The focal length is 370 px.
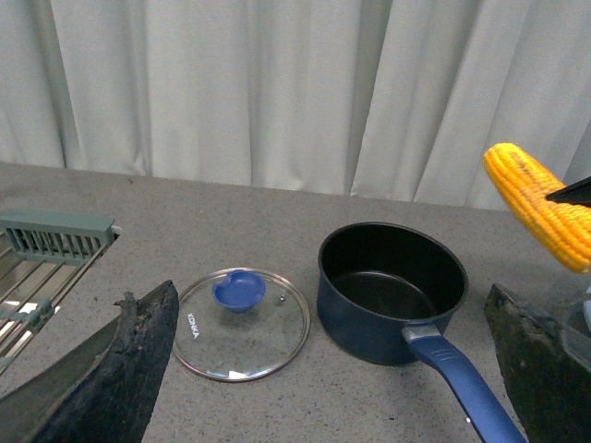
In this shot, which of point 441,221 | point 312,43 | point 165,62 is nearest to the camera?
point 312,43

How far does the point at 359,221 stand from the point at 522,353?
579 millimetres

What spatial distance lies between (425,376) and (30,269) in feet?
2.047

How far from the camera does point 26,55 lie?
63.7cm

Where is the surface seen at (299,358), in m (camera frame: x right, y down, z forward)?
(0.005, 0.146, 0.410)

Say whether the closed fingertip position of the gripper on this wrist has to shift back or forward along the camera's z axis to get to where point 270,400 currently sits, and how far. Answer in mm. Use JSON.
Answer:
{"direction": "forward", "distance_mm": 265}

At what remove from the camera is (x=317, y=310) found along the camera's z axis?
47.3 cm

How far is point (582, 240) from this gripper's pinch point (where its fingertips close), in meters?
0.286

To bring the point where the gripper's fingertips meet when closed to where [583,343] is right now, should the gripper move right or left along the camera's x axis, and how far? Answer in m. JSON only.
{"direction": "right", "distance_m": 0.048}

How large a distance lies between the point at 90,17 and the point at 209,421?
626 mm

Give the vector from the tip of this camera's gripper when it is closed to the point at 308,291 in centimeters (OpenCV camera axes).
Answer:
(0.9, 6.8, 40.0)

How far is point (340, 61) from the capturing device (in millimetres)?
584

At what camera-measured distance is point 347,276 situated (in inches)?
20.37

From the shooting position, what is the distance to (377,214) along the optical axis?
680 mm

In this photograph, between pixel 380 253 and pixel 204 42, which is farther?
pixel 204 42

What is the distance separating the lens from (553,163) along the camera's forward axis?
2.161 feet

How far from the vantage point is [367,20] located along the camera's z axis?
0.569 meters

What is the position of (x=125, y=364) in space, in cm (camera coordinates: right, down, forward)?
(-3.4, 2.7, 7.2)

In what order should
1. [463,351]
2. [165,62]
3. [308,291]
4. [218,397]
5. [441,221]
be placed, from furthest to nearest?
[441,221] → [165,62] → [308,291] → [463,351] → [218,397]

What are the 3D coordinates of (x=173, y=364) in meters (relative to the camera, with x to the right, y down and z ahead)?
(-0.131, 0.147, 0.395)

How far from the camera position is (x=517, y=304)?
0.286 ft

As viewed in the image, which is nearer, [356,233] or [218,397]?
[218,397]

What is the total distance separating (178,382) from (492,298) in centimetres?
35.8

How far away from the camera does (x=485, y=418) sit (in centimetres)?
25.3

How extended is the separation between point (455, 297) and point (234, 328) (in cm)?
25.7

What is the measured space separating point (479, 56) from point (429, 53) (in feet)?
0.243

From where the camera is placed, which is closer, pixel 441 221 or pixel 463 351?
pixel 463 351
